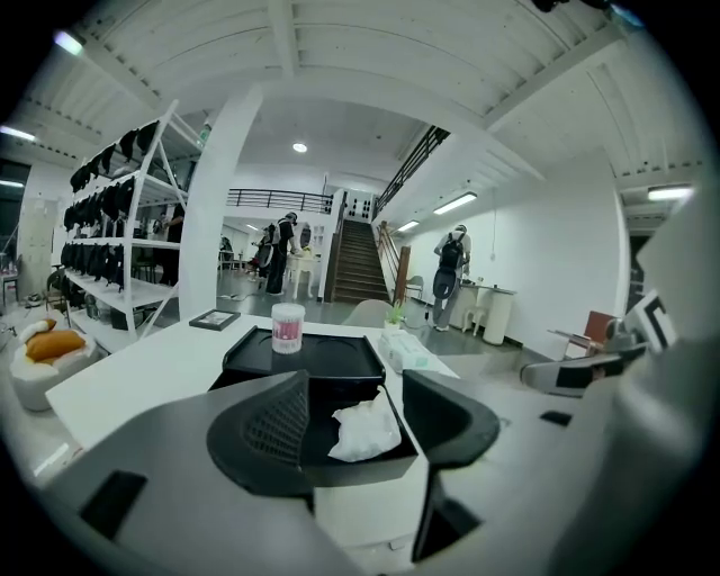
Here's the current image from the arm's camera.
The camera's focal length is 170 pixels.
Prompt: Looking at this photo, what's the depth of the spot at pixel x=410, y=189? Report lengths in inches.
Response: 130.0 in

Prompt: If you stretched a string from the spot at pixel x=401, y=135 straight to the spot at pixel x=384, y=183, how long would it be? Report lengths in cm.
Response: 177.5 cm

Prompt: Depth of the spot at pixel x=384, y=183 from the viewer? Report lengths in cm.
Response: 562.7 cm

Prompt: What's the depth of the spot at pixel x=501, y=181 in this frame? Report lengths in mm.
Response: 2175 mm

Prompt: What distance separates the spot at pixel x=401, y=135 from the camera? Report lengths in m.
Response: 4.314 m

